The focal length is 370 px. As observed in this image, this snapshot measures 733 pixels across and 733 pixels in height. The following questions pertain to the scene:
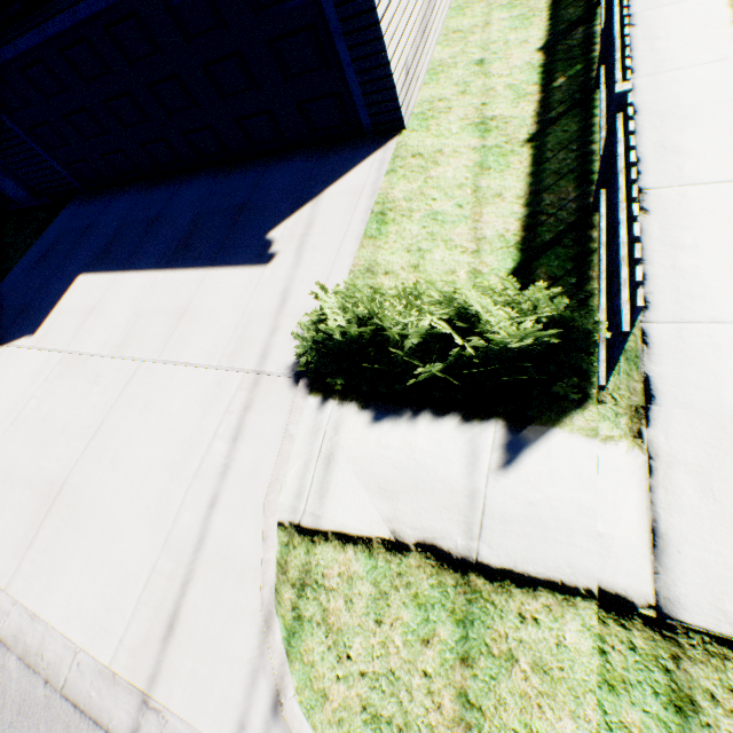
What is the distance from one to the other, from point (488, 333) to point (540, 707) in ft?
8.53

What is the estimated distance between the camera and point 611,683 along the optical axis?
235 cm

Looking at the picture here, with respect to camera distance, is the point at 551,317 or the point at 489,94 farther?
the point at 489,94

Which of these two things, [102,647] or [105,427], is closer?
[102,647]

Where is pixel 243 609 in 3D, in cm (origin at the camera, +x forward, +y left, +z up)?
(338, 114, -224)

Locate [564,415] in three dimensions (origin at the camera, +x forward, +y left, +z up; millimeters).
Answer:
(3219, -1735, -427)

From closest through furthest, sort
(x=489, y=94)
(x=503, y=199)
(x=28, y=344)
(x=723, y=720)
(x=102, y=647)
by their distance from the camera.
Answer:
(x=723, y=720)
(x=102, y=647)
(x=503, y=199)
(x=489, y=94)
(x=28, y=344)

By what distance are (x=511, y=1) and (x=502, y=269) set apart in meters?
7.16

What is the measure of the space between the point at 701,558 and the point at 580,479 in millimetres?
823

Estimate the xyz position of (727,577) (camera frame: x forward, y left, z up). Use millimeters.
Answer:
(2402, -2369, -1385)

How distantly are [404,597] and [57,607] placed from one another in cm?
399

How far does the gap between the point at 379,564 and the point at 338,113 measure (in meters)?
7.14

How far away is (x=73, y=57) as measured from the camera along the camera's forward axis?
275 inches

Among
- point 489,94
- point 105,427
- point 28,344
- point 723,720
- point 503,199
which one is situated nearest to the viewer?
point 723,720

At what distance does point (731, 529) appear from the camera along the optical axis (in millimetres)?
2508

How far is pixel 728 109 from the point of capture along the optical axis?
422 centimetres

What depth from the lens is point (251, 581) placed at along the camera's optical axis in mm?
3480

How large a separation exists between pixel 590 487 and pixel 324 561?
2327 mm

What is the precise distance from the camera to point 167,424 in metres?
4.88

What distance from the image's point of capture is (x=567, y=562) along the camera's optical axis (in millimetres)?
2719

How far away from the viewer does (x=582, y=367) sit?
10.0 ft

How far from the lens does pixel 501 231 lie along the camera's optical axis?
461 centimetres

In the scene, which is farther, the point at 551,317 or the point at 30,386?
the point at 30,386
